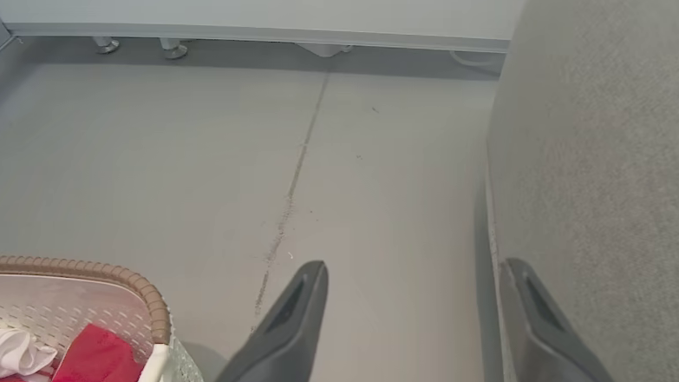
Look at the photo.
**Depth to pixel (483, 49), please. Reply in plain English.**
In this image, the depth of pixel (483, 49) is roughly 60.5 cm.

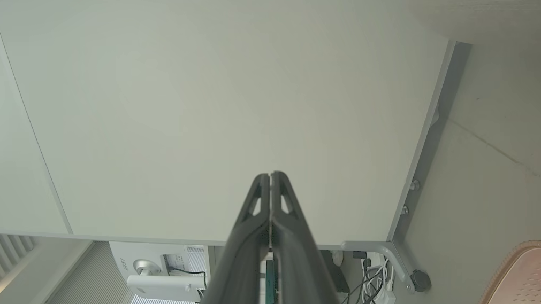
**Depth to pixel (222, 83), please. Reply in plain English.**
In this image, the depth of pixel (222, 83) is roughly 68.0 cm.

